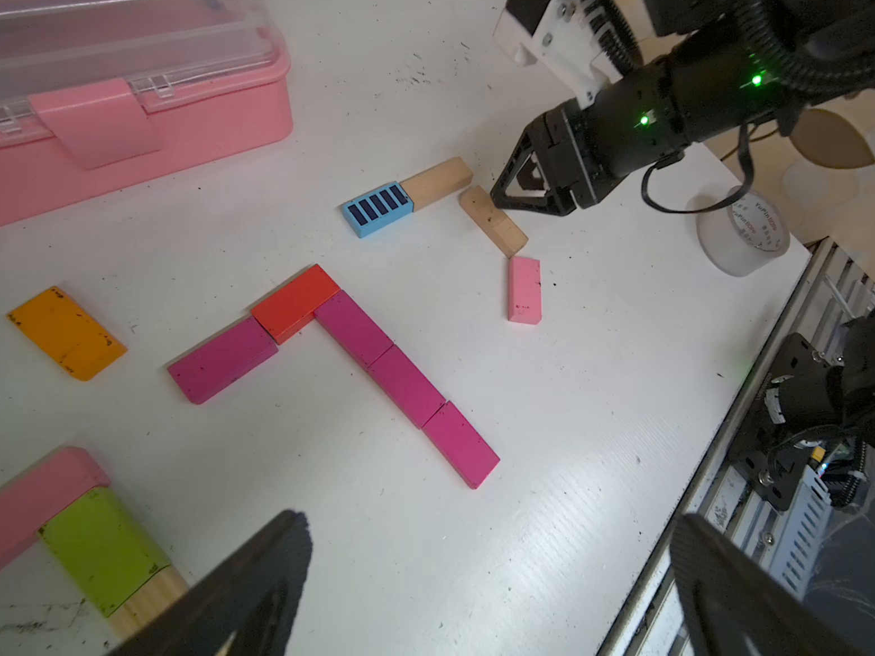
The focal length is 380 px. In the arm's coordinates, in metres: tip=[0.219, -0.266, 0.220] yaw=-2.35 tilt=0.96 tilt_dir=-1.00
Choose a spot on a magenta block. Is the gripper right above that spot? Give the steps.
Magenta block: at (221, 359)
Going straight down, the gripper lands at: (410, 521)
Gap right in the picture ≈ -0.140 m
Gap up in the picture ≈ 0.095 m
Picture right, in the arm's axes = (cos(yaw), sin(yaw)) = (cos(-2.35), sin(-2.35)) = (-0.703, -0.711)
Picture up, in the arm's axes = (-sin(yaw), cos(yaw)) = (0.711, -0.703)
Move = gap right * picture right + gap up * picture up = -0.140 * (-0.703, -0.711) + 0.095 * (0.711, -0.703) = (0.166, 0.033) m
Target = tip + move = (0.219, -0.266) + (0.166, 0.033) = (0.385, -0.233) m
Length of the move = sqrt(0.166^2 + 0.033^2) = 0.169 m
Lined up (within 0.02 m)? 0.169 >= 0.02, so no
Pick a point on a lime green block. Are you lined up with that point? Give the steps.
Lime green block: at (101, 549)
Going straight down, the gripper lands at: (410, 521)
Gap right in the picture ≈ -0.170 m
Gap up in the picture ≈ -0.012 m
Picture right, in the arm's axes = (cos(yaw), sin(yaw)) = (cos(-2.35), sin(-2.35)) = (-0.703, -0.711)
Picture up, in the arm's axes = (-sin(yaw), cos(yaw)) = (0.711, -0.703)
Move = gap right * picture right + gap up * picture up = -0.170 * (-0.703, -0.711) + (-0.012) * (0.711, -0.703) = (0.111, 0.129) m
Target = tip + move = (0.219, -0.266) + (0.111, 0.129) = (0.330, -0.137) m
Length of the move = sqrt(0.111^2 + 0.129^2) = 0.170 m
Lined up (within 0.02 m)? 0.170 >= 0.02, so no
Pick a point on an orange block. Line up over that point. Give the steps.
Orange block: at (67, 332)
Going straight down, the gripper lands at: (410, 521)
Gap right in the picture ≈ -0.228 m
Gap up in the picture ≈ 0.103 m
Picture right, in the arm's axes = (cos(yaw), sin(yaw)) = (cos(-2.35), sin(-2.35)) = (-0.703, -0.711)
Picture up, in the arm's axes = (-sin(yaw), cos(yaw)) = (0.711, -0.703)
Move = gap right * picture right + gap up * picture up = -0.228 * (-0.703, -0.711) + 0.103 * (0.711, -0.703) = (0.234, 0.090) m
Target = tip + move = (0.219, -0.266) + (0.234, 0.090) = (0.453, -0.176) m
Length of the move = sqrt(0.234^2 + 0.090^2) = 0.251 m
Lined up before moving (within 0.02 m)? 0.251 >= 0.02, so no
